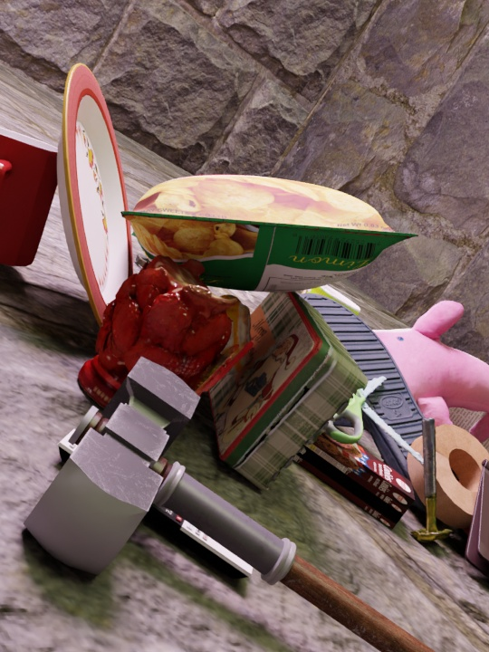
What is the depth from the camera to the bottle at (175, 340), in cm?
57.1
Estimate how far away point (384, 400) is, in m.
0.82
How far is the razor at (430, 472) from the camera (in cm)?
72.5
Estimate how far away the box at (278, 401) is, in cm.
66.3
